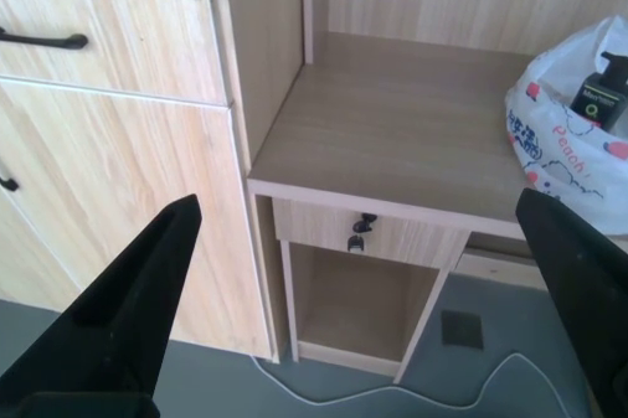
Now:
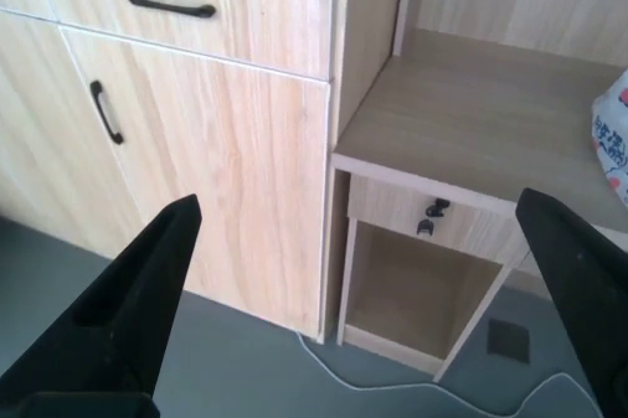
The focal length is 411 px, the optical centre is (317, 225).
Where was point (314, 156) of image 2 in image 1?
[229, 183]
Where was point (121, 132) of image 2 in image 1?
[12, 177]
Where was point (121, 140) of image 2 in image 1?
[15, 186]
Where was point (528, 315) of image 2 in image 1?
[477, 302]
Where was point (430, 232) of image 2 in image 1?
[361, 247]
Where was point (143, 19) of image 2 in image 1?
[7, 54]
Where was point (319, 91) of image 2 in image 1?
[220, 116]
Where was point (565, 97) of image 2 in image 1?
[479, 91]
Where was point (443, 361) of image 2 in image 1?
[400, 363]
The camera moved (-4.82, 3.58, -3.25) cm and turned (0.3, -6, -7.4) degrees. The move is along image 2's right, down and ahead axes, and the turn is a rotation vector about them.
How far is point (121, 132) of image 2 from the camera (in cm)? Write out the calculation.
Match in image 1: (12, 177)
Lens distortion: small
With the camera's turn undone = (12, 177) rotated by (-0.3, 6, 7.4) degrees = (82, 149)
Shift in x = 82 - 121 = -39 px
Pixels from centre = 82 - 317 = -235 px
Depth = (focal length × move right - pixels from centre × move ahead) / shift = (411 × (-4.82) - (-235) × (-3.25)) / (-39) = (-1981.02 - 763.75) / (-39) = -2744.77 / (-39) = 70.4 cm
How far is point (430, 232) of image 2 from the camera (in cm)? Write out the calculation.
Match in image 1: (361, 247)
Lens distortion: small
With the camera's turn undone = (361, 247) rotated by (-0.3, 6, 7.4) degrees = (402, 258)
Shift in x = 402 - 430 = -28 px
Pixels from centre = 402 - 317 = 85 px
Depth = (focal length × move right - pixels from centre × move ahead) / shift = (411 × (-4.82) - 85 × (-3.25)) / (-28) = (-1981.02 - (-276.25)) / (-28) = -1704.77 / (-28) = 60.9 cm
